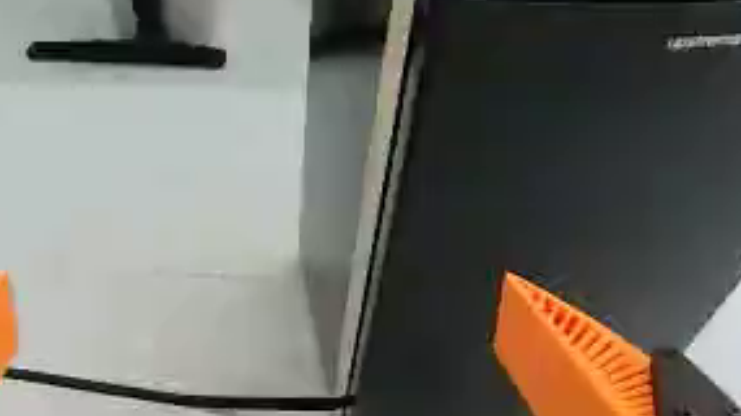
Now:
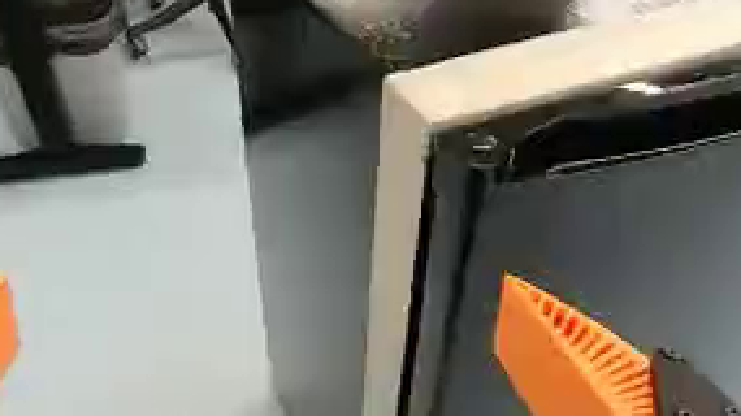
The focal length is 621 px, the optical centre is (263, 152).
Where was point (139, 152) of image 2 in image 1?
[220, 55]
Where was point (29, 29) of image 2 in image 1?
out of view
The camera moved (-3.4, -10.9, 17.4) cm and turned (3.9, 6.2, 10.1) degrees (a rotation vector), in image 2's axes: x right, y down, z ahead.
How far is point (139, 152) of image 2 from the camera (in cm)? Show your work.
In image 1: (220, 55)
Lens distortion: small
Corrected for the turn = (220, 55) rotated by (-3.9, -6.2, -10.1) degrees = (140, 112)
Disparity in y = 112 − 152 = -40 px
Pixels from centre = 112 − 152 = -40 px
Depth = (focal length × move down − pixels from centre × move ahead) / disparity = (621 × (-10.9) − (-40) × 17.4) / (-40) = (-6768.9 − (-696)) / (-40) = -6072.9 / (-40) = 151.8 cm
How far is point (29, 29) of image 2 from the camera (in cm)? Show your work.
In image 1: out of view, so can't triangulate
Estimated depth ≈ 121.9 cm
